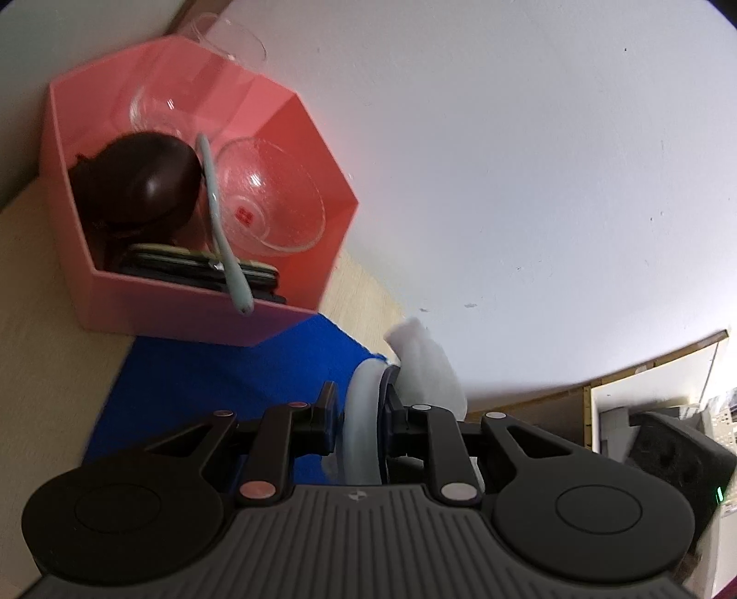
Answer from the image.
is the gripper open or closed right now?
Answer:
it looks mostly closed, with its fingers around something whitish.
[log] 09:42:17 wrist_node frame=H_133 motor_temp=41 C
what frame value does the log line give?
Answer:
the frame value is H_133.
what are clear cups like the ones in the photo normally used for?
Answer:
holding drinks
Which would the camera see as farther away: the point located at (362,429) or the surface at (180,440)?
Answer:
The point located at (362,429), it's more distant.
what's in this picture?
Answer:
a black gripper holds something whitish over a blue patch on a light surface, next to a pink container with clear cups, a dark rounded object and a grey handle-like stick in it.
